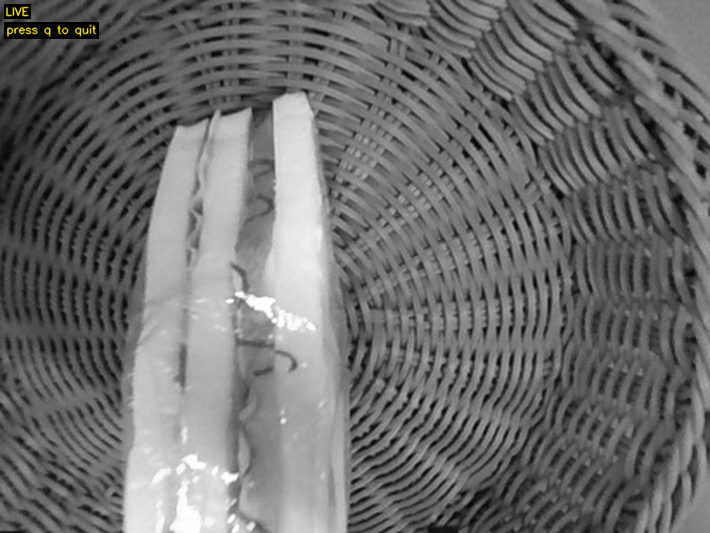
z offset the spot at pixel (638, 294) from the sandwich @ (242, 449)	0.059 meters
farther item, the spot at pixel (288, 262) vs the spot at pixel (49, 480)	The spot at pixel (49, 480)
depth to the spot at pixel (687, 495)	0.210 meters
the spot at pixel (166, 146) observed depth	0.228 meters
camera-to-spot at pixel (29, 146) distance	0.229 meters
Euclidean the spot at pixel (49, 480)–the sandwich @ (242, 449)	0.143 meters
